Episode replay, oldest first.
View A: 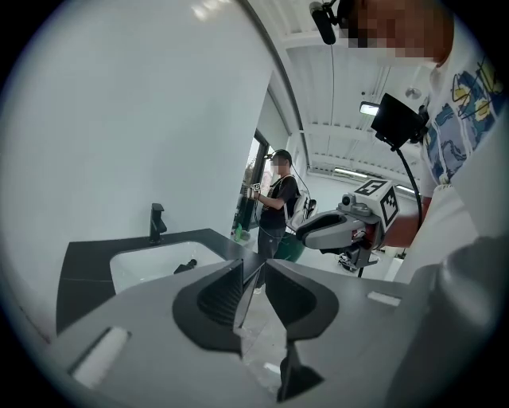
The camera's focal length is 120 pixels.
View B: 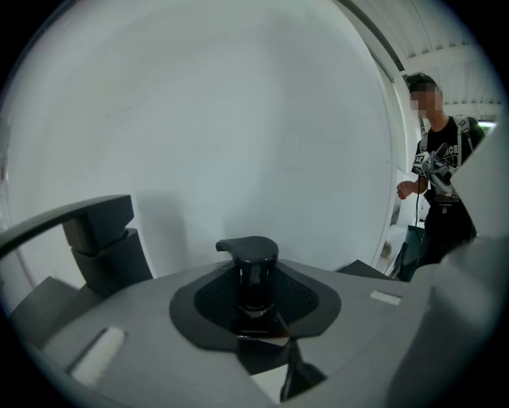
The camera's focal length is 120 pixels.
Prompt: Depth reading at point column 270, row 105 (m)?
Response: 0.1 meters.

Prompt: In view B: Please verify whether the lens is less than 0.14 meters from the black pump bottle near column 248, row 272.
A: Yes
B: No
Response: A

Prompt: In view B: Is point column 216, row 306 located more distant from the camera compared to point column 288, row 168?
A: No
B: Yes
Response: A

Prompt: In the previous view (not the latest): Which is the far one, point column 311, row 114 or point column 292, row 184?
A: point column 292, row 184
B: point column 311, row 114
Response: B

